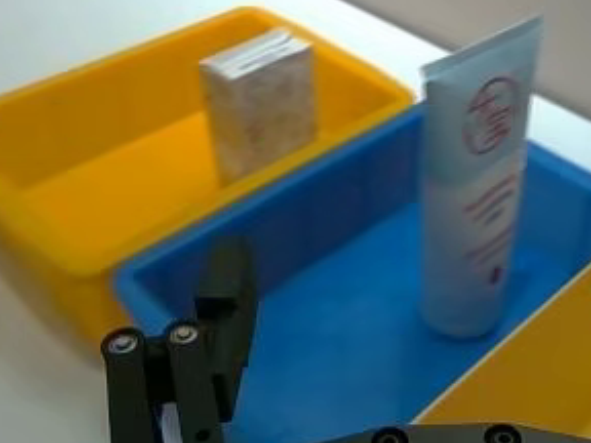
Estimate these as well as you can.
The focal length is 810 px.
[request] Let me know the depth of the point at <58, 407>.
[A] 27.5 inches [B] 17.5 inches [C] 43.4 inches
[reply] [B] 17.5 inches
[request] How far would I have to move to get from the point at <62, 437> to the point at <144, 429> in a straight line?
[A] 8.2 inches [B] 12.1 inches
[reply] [B] 12.1 inches
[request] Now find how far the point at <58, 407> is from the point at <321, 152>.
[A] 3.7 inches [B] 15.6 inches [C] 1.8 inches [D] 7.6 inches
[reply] [D] 7.6 inches
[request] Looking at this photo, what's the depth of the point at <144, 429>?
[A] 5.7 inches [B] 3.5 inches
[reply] [A] 5.7 inches
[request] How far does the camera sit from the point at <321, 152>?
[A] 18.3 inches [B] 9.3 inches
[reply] [A] 18.3 inches
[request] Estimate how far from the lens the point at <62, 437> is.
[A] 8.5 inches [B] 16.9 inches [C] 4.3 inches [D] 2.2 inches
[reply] [B] 16.9 inches
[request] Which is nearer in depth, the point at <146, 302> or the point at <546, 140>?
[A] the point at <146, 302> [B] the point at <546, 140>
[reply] [A] the point at <146, 302>
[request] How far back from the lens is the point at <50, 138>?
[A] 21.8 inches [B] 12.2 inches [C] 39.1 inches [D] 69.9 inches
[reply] [A] 21.8 inches
